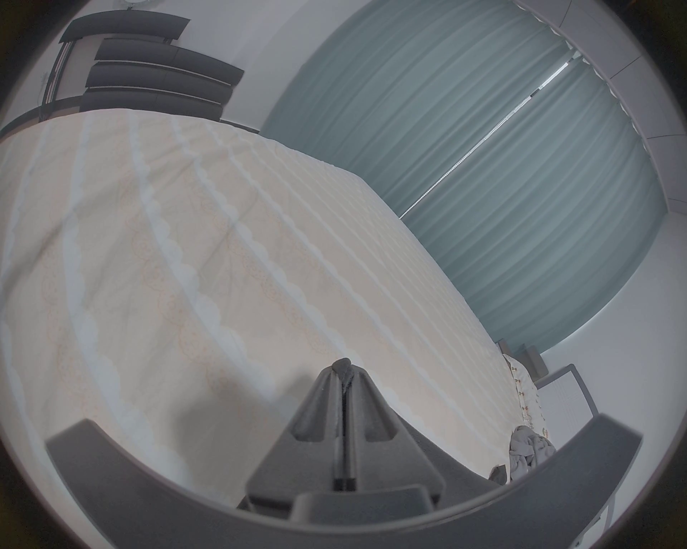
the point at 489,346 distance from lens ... 728 millimetres
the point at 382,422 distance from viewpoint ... 55 millimetres
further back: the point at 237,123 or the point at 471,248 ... the point at 237,123
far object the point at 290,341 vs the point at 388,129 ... the point at 388,129
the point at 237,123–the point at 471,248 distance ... 2402 millimetres
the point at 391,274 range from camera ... 374 millimetres
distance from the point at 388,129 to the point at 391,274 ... 1373 millimetres
